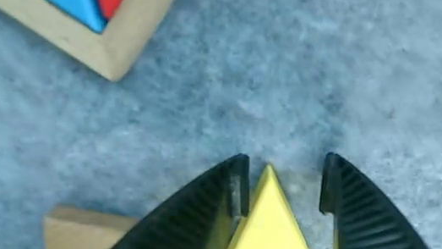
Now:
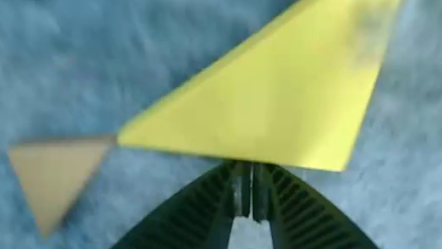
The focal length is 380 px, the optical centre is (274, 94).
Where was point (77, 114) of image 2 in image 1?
[114, 183]
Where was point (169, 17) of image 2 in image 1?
[224, 113]
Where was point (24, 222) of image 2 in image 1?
out of view
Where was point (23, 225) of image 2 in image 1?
out of view
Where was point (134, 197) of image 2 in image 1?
out of view
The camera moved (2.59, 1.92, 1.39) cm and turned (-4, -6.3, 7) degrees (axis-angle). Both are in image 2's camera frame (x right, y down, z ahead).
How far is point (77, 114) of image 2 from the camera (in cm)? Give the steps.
Match in image 1: (114, 183)
Lens distortion: small
With the camera's turn undone = (114, 183) rotated by (4, 6.3, -7) degrees = (173, 168)
Shift in x = 173 - 77 = 96 px
Pixels from centre = 173 - 274 = -101 px
Depth = (focal length · move right - pixels from centre · move ahead) / shift = (380 · 2.59 - (-101) · 1.39) / 96 = (984.2 - (-140.39)) / 96 = 1124.59 / 96 = 11.7 cm
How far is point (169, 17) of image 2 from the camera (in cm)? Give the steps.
Match in image 1: (224, 113)
Lens distortion: small
With the camera's turn undone = (224, 113) rotated by (4, 6.3, -7) degrees = (267, 90)
Shift in x = 267 - 169 = 98 px
Pixels from centre = 267 - 274 = -7 px
Depth = (focal length · move right - pixels from centre · move ahead) / shift = (380 · 2.59 - (-7) · 1.39) / 98 = (984.2 - (-9.73)) / 98 = 993.93 / 98 = 10.1 cm
